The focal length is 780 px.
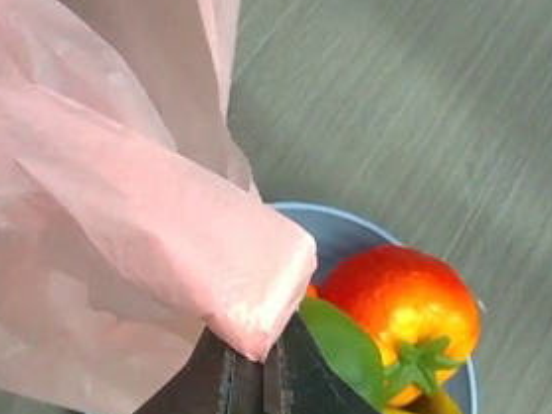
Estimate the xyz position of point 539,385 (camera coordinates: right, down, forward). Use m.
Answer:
(0.153, 0.104, 0.448)

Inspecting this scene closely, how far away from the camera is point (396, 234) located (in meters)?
0.431

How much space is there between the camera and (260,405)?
0.097m

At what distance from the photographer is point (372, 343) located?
0.981 feet

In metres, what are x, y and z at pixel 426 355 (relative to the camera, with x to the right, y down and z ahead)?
(0.068, 0.067, 0.348)

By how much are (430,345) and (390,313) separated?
0.078 ft

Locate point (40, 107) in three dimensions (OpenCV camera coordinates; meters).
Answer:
(-0.039, -0.017, 0.130)

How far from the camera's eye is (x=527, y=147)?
47.1 centimetres

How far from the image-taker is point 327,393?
0.322ft

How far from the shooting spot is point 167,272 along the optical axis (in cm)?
11.9

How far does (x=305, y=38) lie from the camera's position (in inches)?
16.90

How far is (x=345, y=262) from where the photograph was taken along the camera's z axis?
0.369 metres

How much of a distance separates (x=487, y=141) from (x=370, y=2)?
0.349 feet

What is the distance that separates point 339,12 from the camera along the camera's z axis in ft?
1.441
